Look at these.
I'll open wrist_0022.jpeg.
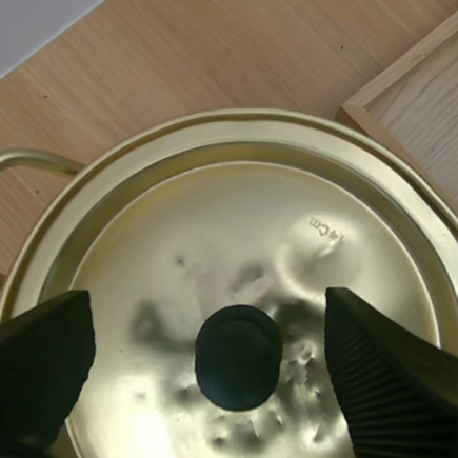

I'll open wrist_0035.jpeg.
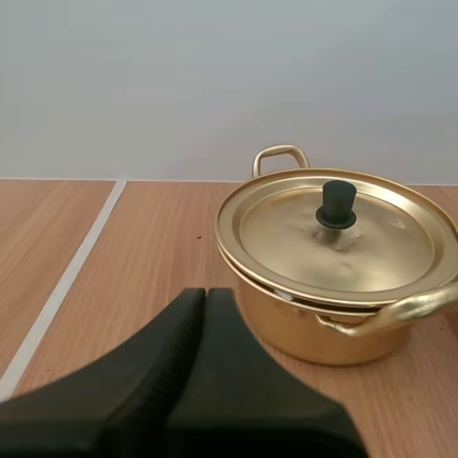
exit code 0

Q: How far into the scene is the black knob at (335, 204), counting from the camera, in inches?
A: 10.6 inches
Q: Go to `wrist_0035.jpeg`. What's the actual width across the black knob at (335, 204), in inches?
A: 0.8 inches
